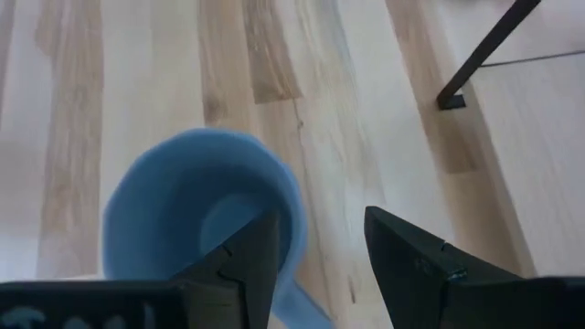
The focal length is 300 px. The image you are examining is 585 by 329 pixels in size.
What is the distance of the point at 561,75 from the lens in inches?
7.63

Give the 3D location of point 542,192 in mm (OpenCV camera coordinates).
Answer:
(146, 15, 173)

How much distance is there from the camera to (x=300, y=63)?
0.258 metres

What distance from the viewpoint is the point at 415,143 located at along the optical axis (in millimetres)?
233

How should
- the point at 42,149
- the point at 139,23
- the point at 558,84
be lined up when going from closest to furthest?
the point at 558,84 → the point at 42,149 → the point at 139,23

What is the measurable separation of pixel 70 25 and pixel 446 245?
360 mm

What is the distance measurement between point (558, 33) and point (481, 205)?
0.173 metres

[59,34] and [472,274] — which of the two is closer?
[472,274]

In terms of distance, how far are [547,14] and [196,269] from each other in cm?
35.0

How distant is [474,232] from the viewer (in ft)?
0.694

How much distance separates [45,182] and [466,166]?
0.333 metres

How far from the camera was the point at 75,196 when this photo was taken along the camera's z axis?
23.3cm

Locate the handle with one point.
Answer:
(297, 309)

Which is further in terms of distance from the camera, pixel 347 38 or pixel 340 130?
pixel 347 38

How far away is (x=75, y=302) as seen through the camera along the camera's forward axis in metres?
0.036

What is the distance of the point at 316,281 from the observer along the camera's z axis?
20.8 centimetres

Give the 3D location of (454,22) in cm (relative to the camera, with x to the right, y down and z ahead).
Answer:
(14.3, -12.8, 26.2)

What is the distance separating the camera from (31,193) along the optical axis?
9.27 inches
